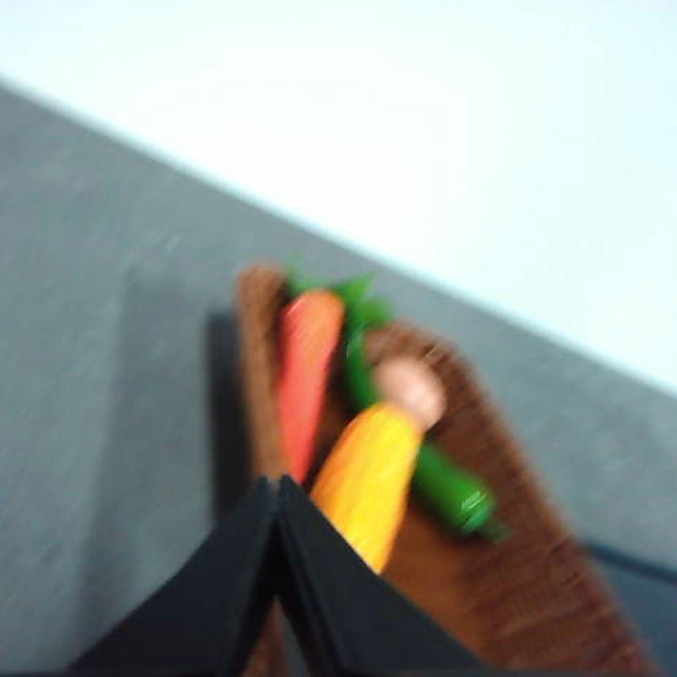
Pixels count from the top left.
In an unaltered print of this photo, which half, left or right, should you tell a friend to check for the green vegetable near [447, 495]? right
If the robot shifts sideways to the camera's left, does it go away from or toward the green vegetable near [447, 495]? away from
